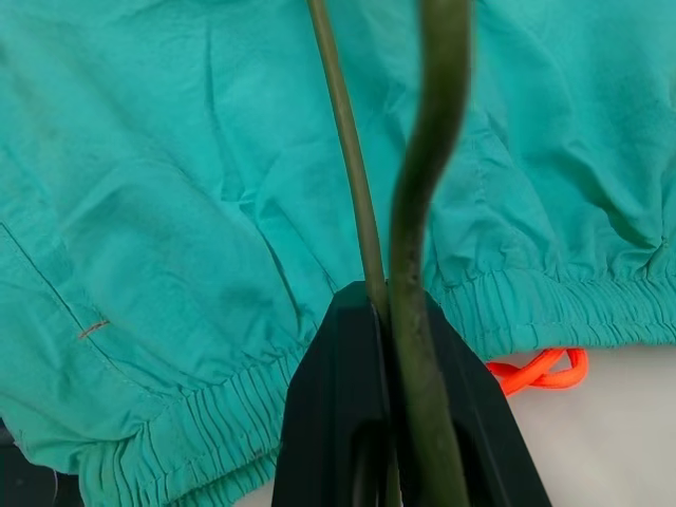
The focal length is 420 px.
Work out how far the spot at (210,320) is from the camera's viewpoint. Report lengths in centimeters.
11.4 centimeters.
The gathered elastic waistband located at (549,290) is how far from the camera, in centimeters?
11.7 centimeters.
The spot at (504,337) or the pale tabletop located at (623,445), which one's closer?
The spot at (504,337).
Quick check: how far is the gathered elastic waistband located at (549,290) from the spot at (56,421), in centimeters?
14.0 centimeters.
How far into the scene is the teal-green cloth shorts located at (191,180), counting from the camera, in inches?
5.2 inches.
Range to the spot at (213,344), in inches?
4.5 inches.
